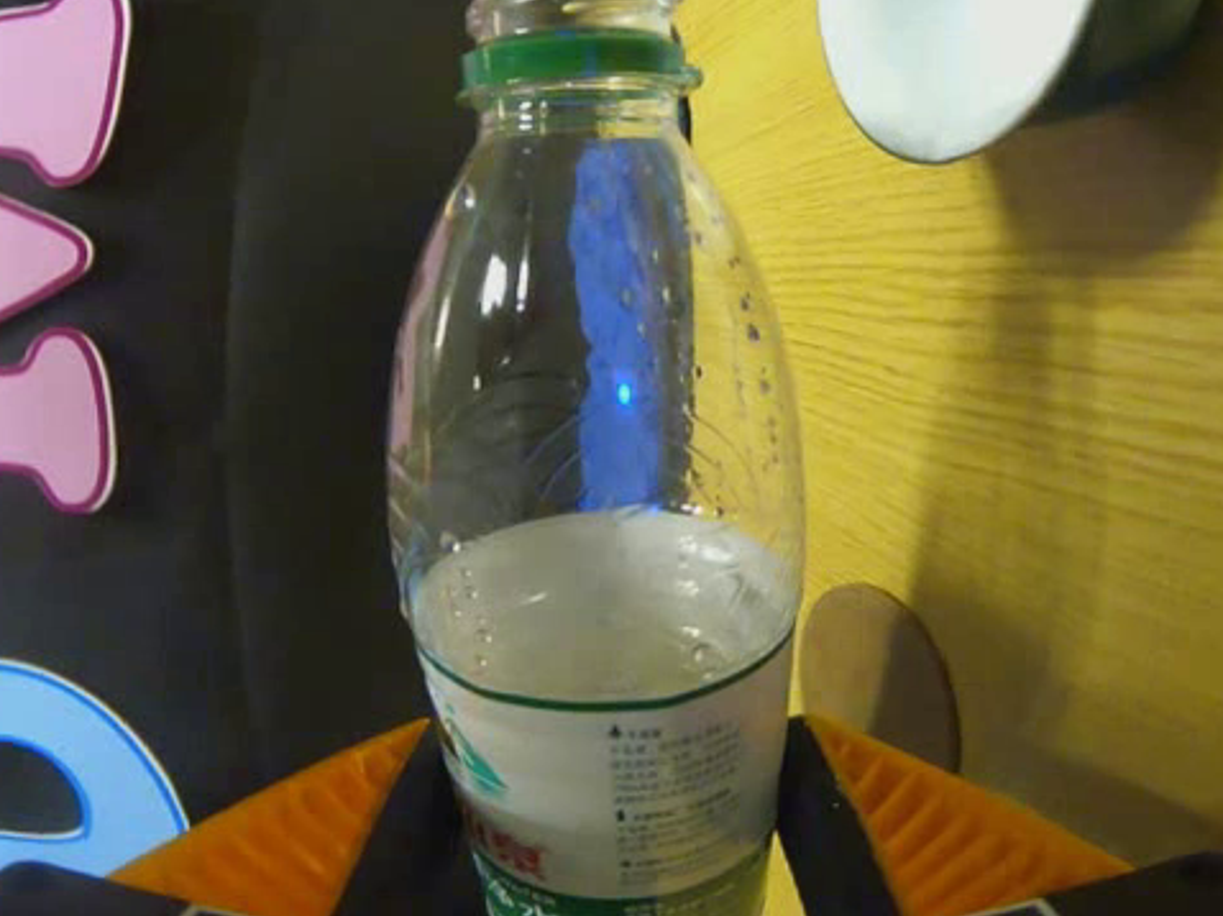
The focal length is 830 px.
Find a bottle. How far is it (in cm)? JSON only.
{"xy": [587, 385], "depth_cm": 9.4}
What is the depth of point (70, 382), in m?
0.41
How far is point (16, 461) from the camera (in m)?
0.40
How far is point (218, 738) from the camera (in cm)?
45.0
